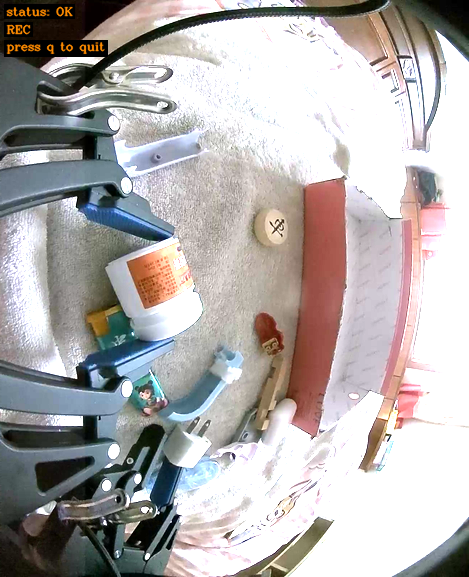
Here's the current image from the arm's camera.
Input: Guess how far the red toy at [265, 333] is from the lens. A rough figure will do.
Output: approximately 18 centimeters
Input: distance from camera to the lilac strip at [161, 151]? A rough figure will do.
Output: approximately 12 centimeters
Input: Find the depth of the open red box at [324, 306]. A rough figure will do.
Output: approximately 19 centimeters
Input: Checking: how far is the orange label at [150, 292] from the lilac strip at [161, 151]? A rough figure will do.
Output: approximately 9 centimeters
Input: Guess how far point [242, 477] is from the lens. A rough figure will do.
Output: approximately 21 centimeters
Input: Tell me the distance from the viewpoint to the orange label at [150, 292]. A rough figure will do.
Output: approximately 9 centimeters
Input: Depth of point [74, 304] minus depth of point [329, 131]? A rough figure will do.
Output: approximately -13 centimeters
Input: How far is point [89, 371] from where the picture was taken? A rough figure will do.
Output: approximately 6 centimeters
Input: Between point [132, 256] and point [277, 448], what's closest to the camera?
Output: point [132, 256]
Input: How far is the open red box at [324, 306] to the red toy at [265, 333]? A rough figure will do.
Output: approximately 6 centimeters
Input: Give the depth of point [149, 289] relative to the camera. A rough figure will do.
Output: approximately 9 centimeters
